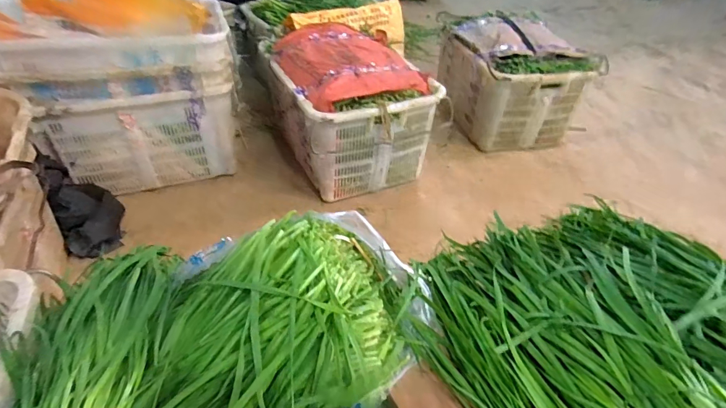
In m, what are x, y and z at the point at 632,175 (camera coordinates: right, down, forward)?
(1.019, -0.109, 1.538)

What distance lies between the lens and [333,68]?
1248 mm

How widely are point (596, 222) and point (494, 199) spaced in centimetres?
70.5

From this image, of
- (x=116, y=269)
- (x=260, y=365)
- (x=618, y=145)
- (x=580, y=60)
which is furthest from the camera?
(x=618, y=145)

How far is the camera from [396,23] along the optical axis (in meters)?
1.748

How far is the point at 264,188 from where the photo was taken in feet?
4.448

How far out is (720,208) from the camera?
1.349m

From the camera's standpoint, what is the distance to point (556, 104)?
1.460 metres

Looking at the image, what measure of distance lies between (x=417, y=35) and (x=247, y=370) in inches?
88.38

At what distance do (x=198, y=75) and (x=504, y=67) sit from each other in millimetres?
1002

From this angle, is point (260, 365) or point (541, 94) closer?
point (260, 365)

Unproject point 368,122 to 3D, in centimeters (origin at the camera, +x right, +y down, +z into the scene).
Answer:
(1.7, -23.5, 117.2)

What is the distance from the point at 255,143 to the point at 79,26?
73.6 centimetres

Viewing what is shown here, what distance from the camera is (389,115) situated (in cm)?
116.3

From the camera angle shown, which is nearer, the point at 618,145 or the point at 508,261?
the point at 508,261

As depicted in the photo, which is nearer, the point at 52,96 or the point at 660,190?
the point at 52,96

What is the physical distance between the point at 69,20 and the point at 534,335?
155.2 centimetres

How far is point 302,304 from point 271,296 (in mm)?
55

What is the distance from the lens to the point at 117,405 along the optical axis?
18.36 inches

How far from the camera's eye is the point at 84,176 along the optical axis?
3.980ft

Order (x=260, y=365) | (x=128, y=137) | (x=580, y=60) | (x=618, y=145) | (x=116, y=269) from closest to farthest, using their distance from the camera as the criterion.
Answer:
(x=260, y=365), (x=116, y=269), (x=128, y=137), (x=580, y=60), (x=618, y=145)

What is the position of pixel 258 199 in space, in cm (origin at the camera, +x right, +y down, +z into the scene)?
(-33.8, -1.5, 131.0)

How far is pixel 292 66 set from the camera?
1285mm
